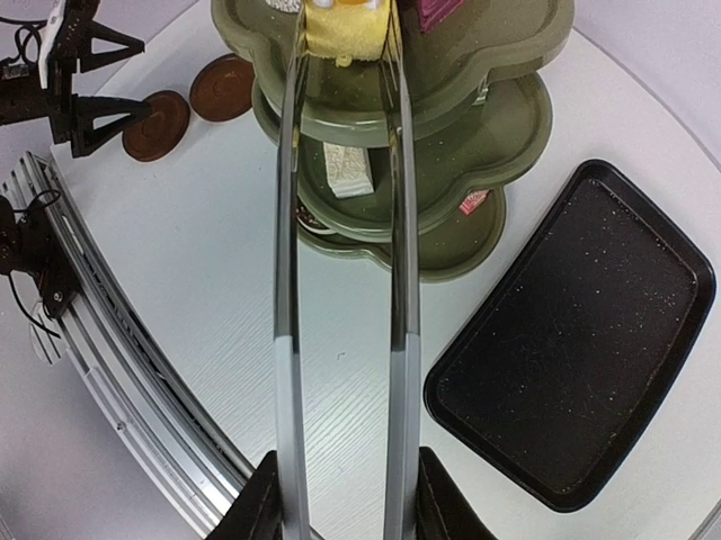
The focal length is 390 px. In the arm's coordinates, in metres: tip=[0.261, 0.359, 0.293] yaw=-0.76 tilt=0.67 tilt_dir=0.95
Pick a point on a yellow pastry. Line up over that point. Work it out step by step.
Yellow pastry: pixel (349, 28)
Going straight down, the gripper lands at: (384, 379)
Gap right in the image ≈ 0.000 m
Gap up in the image ≈ 0.152 m
Image right, in the arm's axes = (cos(yaw), sin(yaw)) = (cos(-0.76), sin(-0.76)) = (0.725, -0.689)
Image up, in the arm's axes = (-sin(yaw), cos(yaw)) = (0.689, 0.725)
Move = gap right · image right + gap up · image up = 0.000 · (0.725, -0.689) + 0.152 · (0.689, 0.725) = (0.105, 0.110) m
New position = tip + move = (0.261, 0.359) + (0.105, 0.110) = (0.366, 0.469) m
Length of the move = √(0.105² + 0.110²) = 0.152 m
Lined up to begin with (within 0.02 m)? 0.152 ≥ 0.02, so no
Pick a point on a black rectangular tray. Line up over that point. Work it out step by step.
Black rectangular tray: pixel (575, 360)
Going straight down, the gripper lands at: (384, 379)
Gap right in the image ≈ 0.206 m
Gap up in the image ≈ 0.007 m
Image right, in the arm's axes = (cos(yaw), sin(yaw)) = (cos(-0.76), sin(-0.76)) = (0.725, -0.689)
Image up, in the arm's axes = (-sin(yaw), cos(yaw)) = (0.689, 0.725)
Move = gap right · image right + gap up · image up = 0.206 · (0.725, -0.689) + 0.007 · (0.689, 0.725) = (0.154, -0.137) m
New position = tip + move = (0.261, 0.359) + (0.154, -0.137) = (0.415, 0.222) m
Length of the move = √(0.154² + (-0.137)²) = 0.206 m
Lined up to begin with (within 0.02 m)? 0.206 ≥ 0.02, so no
